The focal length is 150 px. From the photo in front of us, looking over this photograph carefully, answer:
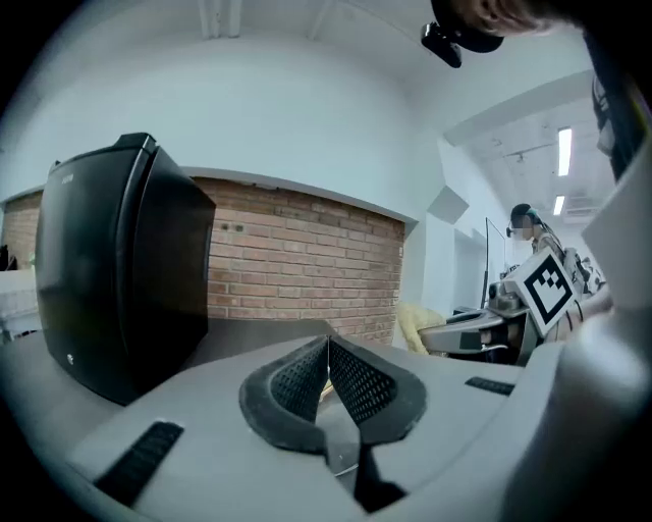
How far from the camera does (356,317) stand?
3.027 feet

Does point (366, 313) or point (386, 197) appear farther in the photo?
point (366, 313)

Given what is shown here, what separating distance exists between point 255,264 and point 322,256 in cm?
35.4

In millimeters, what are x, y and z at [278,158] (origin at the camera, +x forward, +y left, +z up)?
(606, 215, 459)

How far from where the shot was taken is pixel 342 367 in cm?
8.3

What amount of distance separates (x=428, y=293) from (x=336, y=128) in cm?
115.1

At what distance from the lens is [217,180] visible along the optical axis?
63.2 centimetres

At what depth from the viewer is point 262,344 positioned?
1.647 ft

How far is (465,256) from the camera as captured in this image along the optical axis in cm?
130.1

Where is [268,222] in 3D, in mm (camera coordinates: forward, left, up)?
(737, 292, 187)

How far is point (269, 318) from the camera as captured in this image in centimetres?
73.6

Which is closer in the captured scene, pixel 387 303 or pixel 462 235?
pixel 387 303

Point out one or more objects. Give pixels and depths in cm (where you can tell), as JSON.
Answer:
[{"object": "black box", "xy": [112, 265]}, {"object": "scrubber", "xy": [417, 326], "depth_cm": 16.1}]

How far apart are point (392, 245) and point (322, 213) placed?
54.9 cm

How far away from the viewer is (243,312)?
0.690 meters

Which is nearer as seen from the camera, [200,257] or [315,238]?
[200,257]

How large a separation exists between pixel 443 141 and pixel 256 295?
1.604 meters

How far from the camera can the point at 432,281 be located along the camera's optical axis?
0.909 meters
